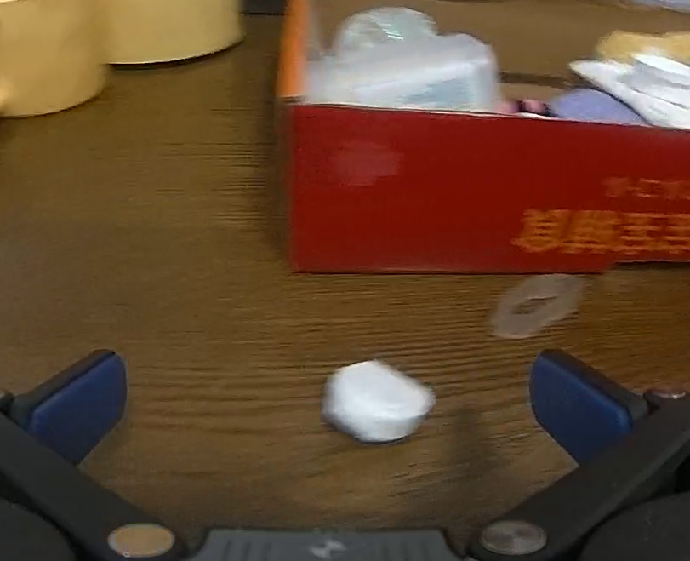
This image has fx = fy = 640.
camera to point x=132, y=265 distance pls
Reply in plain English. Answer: Estimated at 24.4 centimetres.
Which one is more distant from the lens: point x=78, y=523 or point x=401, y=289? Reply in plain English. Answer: Point x=401, y=289, it's more distant.
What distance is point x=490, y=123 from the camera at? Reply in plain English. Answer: It's about 20.2 centimetres away.
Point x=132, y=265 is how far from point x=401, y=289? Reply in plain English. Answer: That's roughly 10.6 centimetres.
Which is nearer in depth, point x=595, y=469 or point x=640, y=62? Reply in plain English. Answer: It looks like point x=595, y=469 is nearer.
